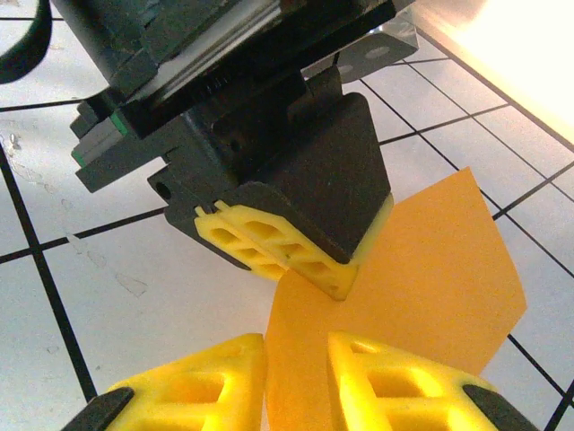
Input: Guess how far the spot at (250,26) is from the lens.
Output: 2.4 in
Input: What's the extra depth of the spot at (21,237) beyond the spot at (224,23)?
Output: 3.8 in
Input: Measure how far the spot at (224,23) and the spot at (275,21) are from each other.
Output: 0.4 in
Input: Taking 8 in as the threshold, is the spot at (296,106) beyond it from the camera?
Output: no
